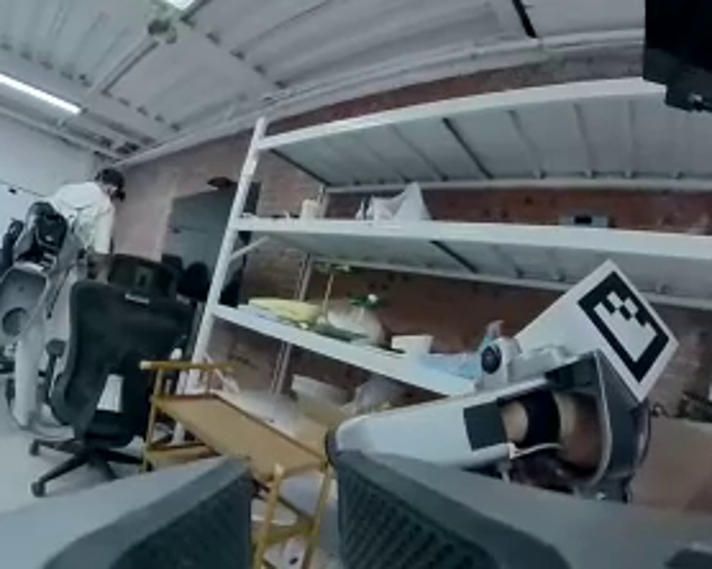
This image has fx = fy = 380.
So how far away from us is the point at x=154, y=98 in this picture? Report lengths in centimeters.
About 325 centimetres.
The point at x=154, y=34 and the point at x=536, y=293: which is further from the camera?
The point at x=154, y=34.
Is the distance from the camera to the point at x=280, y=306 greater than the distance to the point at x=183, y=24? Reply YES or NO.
NO.
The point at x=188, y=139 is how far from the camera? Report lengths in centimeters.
About 335 centimetres.
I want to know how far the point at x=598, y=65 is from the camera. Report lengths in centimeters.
About 153 centimetres.
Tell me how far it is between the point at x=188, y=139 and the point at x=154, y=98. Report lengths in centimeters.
About 58 centimetres.
